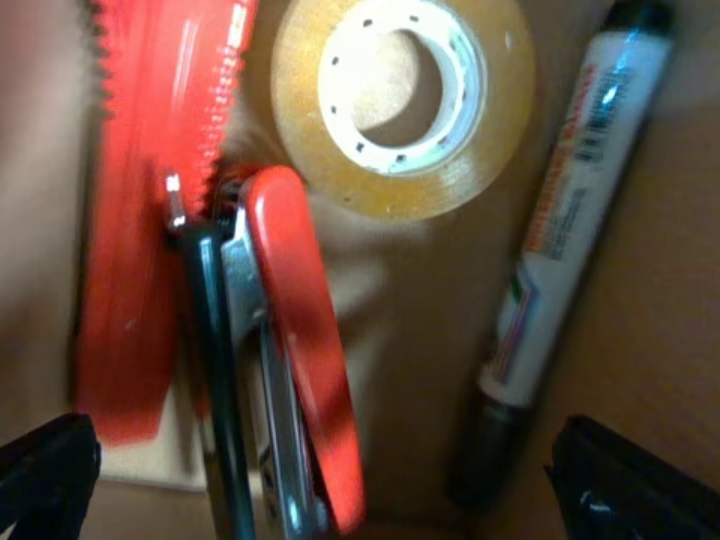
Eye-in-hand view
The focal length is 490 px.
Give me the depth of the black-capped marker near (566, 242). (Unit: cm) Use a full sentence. In this image, the depth of the black-capped marker near (566, 242) is roughly 12.1 cm.
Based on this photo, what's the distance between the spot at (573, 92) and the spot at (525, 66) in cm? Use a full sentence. The distance separating the spot at (573, 92) and the spot at (525, 66) is roughly 2.0 cm.
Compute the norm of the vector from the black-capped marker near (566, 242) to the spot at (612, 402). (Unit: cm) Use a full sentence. The black-capped marker near (566, 242) and the spot at (612, 402) are 3.8 cm apart.
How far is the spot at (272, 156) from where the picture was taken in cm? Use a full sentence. In this image, the depth of the spot at (272, 156) is roughly 11.6 cm.
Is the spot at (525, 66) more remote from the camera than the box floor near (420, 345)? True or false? False
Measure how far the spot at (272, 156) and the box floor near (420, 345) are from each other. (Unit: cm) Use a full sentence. The spot at (272, 156) and the box floor near (420, 345) sit about 6.7 cm from each other.
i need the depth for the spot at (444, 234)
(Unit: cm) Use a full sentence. The spot at (444, 234) appears at a camera distance of 13.1 cm.
